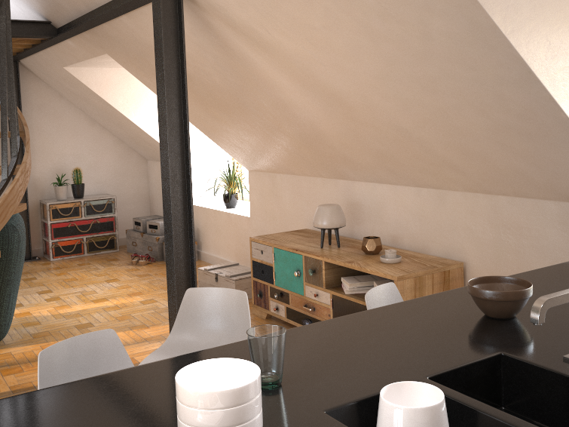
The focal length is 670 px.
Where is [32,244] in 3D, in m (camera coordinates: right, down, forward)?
(-3.06, 0.38, 8.15)

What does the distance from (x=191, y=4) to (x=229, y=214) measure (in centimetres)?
329

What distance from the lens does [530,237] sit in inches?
152

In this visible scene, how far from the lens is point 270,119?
494 centimetres

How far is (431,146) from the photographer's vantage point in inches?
154

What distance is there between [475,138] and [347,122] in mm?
950

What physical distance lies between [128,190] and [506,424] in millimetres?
7688

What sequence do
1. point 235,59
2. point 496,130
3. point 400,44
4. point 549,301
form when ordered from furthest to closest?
point 235,59 > point 496,130 > point 400,44 > point 549,301

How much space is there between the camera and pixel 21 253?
16.4 feet

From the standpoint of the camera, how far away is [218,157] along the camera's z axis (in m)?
7.97

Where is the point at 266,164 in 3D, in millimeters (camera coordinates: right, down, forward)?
(-164, -442, 6041)

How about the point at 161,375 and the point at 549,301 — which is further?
the point at 161,375

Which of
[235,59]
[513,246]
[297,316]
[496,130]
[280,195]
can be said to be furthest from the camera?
[280,195]

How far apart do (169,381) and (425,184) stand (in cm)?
301

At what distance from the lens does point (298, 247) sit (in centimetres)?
496

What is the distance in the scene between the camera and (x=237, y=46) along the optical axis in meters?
4.10

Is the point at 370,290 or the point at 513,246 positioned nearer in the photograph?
the point at 370,290

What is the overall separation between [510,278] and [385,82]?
1532 mm

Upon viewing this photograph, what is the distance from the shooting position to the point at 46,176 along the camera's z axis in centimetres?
814

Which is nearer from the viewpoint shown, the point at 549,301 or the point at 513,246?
the point at 549,301

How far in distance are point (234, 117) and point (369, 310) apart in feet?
10.7

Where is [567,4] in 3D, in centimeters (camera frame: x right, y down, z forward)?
(122, -90, 284)

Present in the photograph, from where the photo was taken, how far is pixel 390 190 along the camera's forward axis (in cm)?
481
